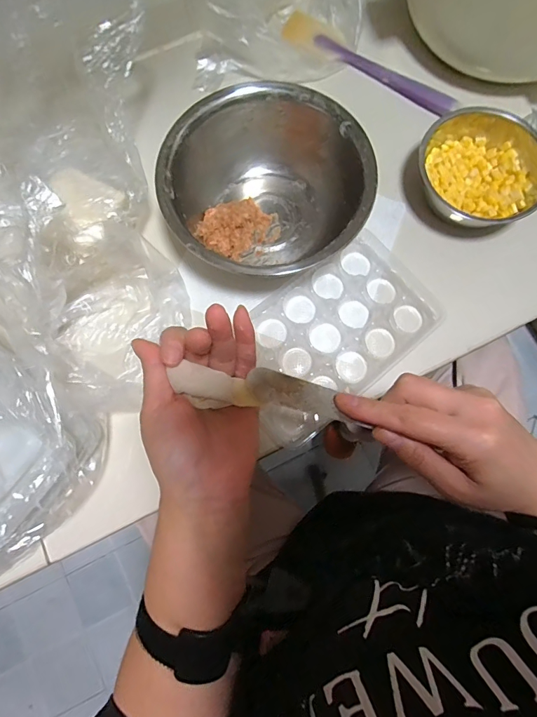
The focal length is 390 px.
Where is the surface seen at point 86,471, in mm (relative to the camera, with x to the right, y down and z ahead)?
(-171, 106, 368)

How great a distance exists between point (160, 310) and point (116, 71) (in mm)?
239

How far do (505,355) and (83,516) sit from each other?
1.835 ft

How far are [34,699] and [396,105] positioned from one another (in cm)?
154.4

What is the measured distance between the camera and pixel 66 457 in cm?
33.3

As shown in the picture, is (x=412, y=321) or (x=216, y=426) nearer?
(x=216, y=426)

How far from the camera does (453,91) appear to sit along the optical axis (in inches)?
20.20

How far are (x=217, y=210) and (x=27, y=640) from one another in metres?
1.257

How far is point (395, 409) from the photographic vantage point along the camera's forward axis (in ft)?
0.778

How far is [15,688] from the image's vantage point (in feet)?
3.383

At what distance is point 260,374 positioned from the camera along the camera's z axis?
0.248 m

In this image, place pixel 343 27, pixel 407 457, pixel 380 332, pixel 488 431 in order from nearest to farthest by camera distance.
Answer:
pixel 488 431 < pixel 407 457 < pixel 380 332 < pixel 343 27

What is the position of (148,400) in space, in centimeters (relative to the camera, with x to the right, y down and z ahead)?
(-7.5, 2.6, 24.4)

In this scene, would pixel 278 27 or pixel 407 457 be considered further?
pixel 278 27

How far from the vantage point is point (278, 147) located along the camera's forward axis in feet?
1.505

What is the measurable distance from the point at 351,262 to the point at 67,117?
372mm

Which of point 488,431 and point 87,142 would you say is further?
point 87,142

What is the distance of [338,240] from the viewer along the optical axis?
0.376 meters

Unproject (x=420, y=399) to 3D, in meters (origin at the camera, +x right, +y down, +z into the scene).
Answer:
(0.095, 0.026, 0.244)

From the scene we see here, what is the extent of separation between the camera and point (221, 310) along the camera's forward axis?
212 millimetres

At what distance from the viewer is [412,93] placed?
500 mm

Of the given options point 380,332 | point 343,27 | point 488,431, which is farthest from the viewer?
point 343,27

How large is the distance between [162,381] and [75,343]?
241 mm
